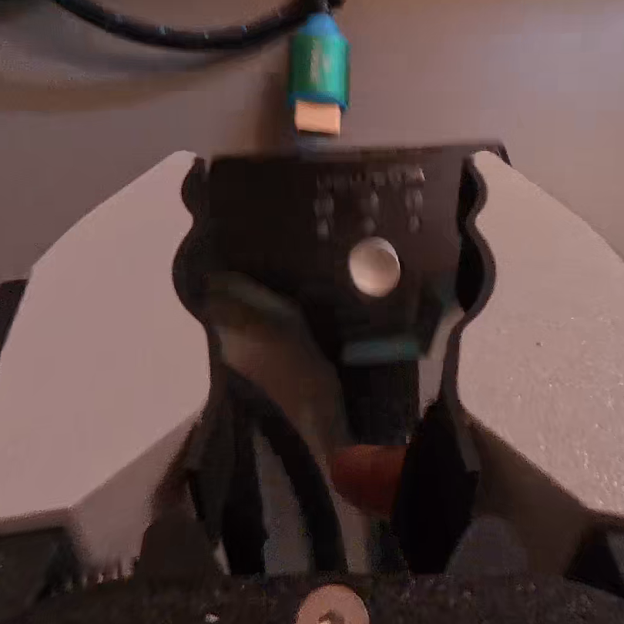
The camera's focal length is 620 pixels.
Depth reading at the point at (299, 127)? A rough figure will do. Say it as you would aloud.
nineteen centimetres
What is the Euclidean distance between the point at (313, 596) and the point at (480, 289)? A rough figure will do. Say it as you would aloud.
five centimetres
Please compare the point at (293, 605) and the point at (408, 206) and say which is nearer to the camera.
the point at (293, 605)
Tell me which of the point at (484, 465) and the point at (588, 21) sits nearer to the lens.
the point at (484, 465)
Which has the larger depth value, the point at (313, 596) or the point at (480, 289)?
the point at (480, 289)
